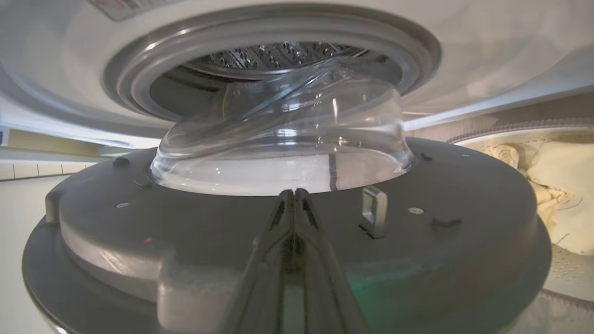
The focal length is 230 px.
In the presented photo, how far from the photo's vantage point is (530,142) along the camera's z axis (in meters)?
0.339

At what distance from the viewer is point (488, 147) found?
407 mm

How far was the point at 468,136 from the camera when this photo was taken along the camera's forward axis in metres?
0.390

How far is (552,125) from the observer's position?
28.1 cm

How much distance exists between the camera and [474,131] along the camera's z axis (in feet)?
1.254

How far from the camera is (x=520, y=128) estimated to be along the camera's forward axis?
0.318 metres

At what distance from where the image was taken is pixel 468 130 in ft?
1.318

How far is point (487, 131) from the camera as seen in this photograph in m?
0.363
